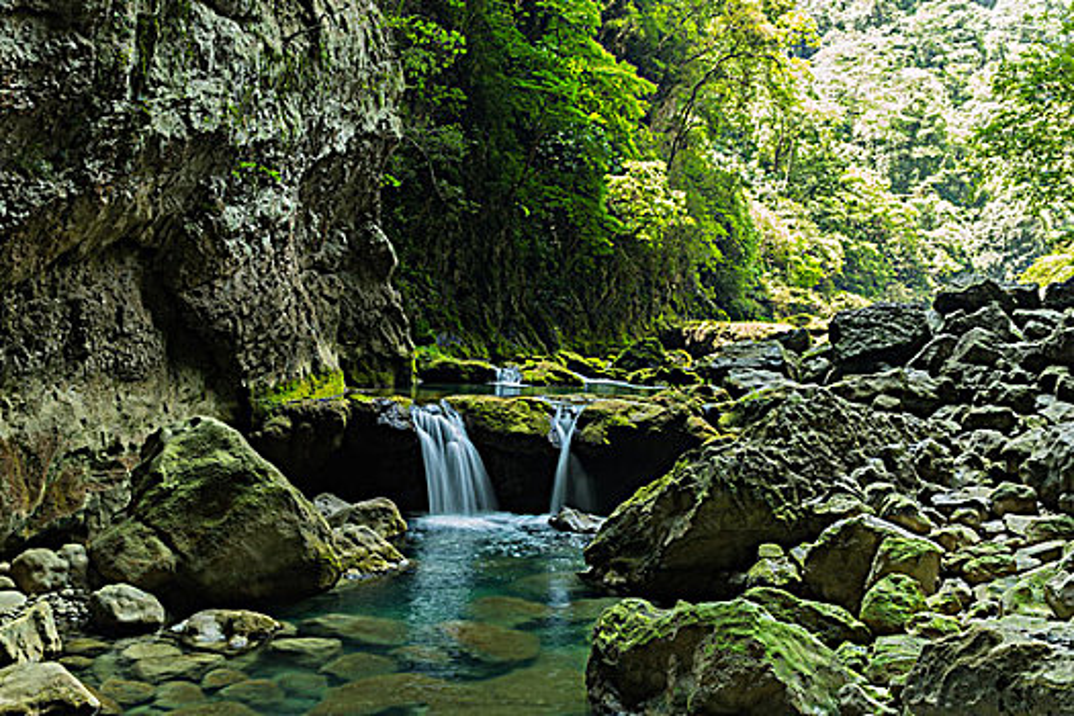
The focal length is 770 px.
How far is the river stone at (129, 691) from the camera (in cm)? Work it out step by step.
Edges: (97, 688), (153, 697)
Physical size ≈ 32.3 cm
Size in pixels = √((153 − 97)² + (697 − 688)²) = 57 px
Depth = focal length × physical size / size in pixels = 770 × 32.3 / 57 = 436.3 cm
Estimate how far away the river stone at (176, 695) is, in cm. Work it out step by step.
Edges: (153, 703), (203, 693)
Physical size ≈ 29.2 cm
Size in pixels = √((203 − 153)² + (703 − 693)²) = 51 px
Depth = focal length × physical size / size in pixels = 770 × 29.2 / 51 = 440.9 cm
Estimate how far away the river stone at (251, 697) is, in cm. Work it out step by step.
Edges: (219, 693), (284, 693)
Physical size ≈ 37.8 cm
Size in pixels = 284 − 219 = 65 px
Depth = focal length × physical size / size in pixels = 770 × 37.8 / 65 = 447.8 cm
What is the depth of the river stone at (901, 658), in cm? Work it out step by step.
Edges: (873, 642), (929, 642)
Physical size ≈ 27.2 cm
Size in pixels = 929 − 873 = 56 px
Depth = focal length × physical size / size in pixels = 770 × 27.2 / 56 = 374.0 cm
